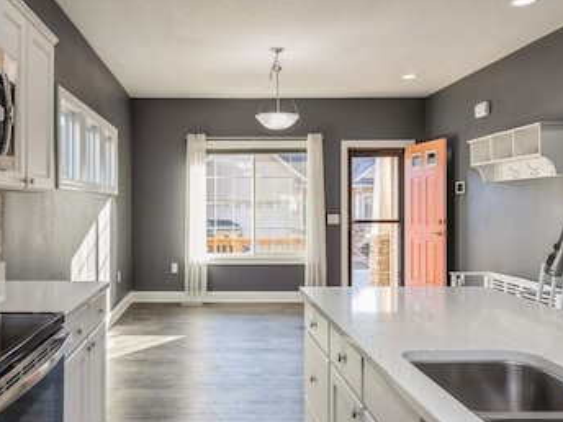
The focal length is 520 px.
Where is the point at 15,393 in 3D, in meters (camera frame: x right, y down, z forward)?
(-0.71, 0.48, 1.31)

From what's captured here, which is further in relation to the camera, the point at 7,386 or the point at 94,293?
the point at 94,293

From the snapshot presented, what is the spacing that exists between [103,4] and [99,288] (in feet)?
6.61

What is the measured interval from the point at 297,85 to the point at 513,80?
2172 millimetres

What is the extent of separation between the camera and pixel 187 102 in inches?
258

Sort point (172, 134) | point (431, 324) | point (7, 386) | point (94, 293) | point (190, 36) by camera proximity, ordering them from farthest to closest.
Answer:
point (172, 134) → point (190, 36) → point (94, 293) → point (431, 324) → point (7, 386)

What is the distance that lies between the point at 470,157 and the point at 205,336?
317 centimetres

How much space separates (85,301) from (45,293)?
24 cm

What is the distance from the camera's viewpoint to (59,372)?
5.68 feet

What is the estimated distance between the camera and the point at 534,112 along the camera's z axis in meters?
4.65

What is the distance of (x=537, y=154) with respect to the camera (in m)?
4.19

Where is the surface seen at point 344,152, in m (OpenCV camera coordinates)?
(0.77, -0.74, 6.81)

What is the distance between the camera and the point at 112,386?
11.7ft

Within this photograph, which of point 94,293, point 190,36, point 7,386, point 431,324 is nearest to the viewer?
point 7,386

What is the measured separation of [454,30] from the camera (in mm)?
4249

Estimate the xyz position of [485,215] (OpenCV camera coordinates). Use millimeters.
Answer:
(1990, 37, 5513)

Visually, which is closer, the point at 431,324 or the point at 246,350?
the point at 431,324

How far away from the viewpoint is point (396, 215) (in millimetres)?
7133

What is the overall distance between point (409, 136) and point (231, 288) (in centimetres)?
300

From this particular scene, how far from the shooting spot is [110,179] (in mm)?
5100

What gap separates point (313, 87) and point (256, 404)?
3.89 m

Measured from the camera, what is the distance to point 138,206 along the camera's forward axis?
256 inches

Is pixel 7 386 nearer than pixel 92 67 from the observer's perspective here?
Yes
